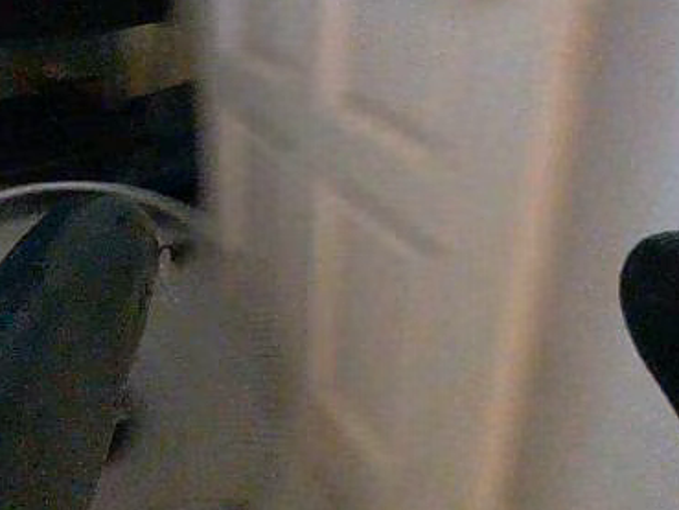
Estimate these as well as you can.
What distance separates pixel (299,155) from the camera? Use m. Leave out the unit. 0.876
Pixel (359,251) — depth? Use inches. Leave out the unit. 31.6
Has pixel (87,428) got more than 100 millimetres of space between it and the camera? Nope.
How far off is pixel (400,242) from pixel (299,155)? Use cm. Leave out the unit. 21.2
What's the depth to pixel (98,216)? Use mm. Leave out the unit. 95
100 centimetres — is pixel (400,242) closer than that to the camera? Yep.
